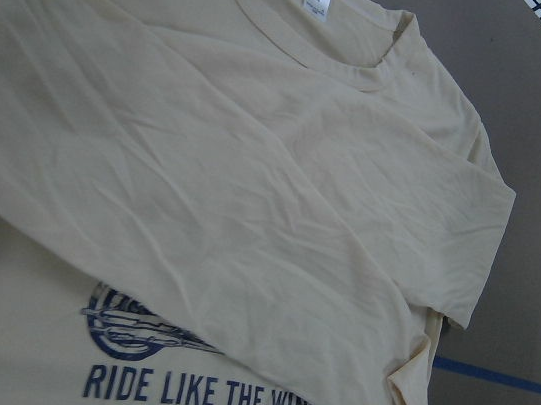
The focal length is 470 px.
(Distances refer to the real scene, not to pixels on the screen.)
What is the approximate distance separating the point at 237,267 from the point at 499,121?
0.334m

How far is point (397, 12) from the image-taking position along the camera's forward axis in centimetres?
38.1

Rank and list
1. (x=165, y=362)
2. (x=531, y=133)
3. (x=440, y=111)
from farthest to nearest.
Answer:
(x=531, y=133)
(x=440, y=111)
(x=165, y=362)

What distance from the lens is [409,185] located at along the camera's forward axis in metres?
0.375

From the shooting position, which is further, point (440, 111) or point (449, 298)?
point (440, 111)

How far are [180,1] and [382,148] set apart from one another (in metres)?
0.181

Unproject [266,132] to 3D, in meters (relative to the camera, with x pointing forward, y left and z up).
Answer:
(0.299, 0.002, 0.045)

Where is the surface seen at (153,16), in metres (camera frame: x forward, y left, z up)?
(0.263, 0.065, 0.103)

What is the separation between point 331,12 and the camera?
33.9 cm

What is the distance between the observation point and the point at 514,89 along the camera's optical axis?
1.589 feet

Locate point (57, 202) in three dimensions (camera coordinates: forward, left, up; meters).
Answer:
(0.227, 0.103, 0.000)

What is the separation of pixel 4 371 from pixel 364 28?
0.320 m

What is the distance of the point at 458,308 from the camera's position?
1.252 feet

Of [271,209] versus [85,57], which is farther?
[271,209]

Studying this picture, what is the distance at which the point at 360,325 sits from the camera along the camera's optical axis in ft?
1.092

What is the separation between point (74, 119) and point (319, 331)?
19.8 cm

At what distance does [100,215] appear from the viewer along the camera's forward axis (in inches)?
9.37

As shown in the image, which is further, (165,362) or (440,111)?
(440,111)

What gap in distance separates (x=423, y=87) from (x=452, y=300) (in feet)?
0.594

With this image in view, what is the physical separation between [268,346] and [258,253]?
0.058m

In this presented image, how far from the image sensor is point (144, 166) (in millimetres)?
253

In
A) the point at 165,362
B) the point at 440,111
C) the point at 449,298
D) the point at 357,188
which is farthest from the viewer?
the point at 440,111

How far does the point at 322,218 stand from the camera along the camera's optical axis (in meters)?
0.319
